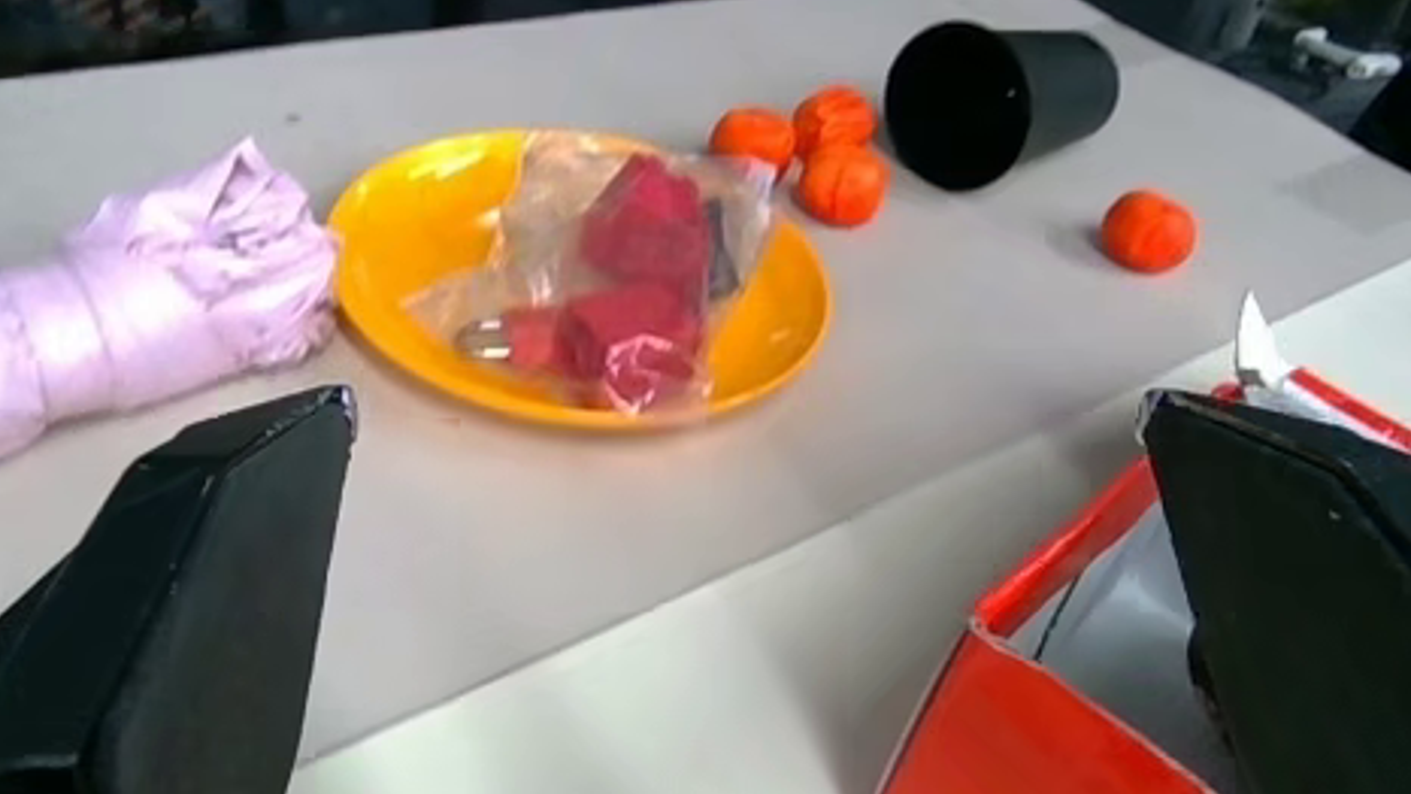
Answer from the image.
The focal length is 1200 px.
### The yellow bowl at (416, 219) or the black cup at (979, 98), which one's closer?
yellow bowl

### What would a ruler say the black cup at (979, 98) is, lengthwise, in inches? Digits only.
4.5

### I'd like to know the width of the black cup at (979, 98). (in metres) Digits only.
0.068

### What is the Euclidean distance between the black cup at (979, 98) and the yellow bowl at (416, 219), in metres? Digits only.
0.296

